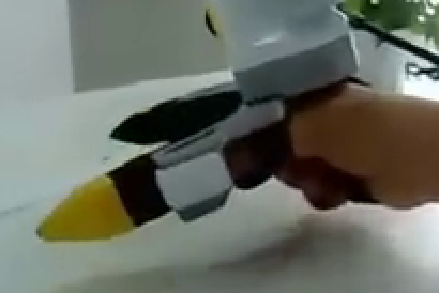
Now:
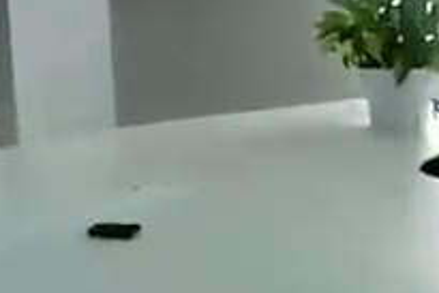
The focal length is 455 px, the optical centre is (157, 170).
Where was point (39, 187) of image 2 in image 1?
[4, 161]
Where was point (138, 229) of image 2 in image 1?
hidden
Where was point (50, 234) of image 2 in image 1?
[23, 219]
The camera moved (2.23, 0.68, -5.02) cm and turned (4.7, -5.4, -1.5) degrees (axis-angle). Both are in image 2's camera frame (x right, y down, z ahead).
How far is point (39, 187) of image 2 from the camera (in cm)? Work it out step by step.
Same point in image 1: (4, 161)
Lens distortion: too large to triangulate
Depth: about 55.8 cm
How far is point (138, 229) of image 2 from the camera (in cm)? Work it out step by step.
Same point in image 1: hidden, so can't triangulate
Depth: about 36.7 cm
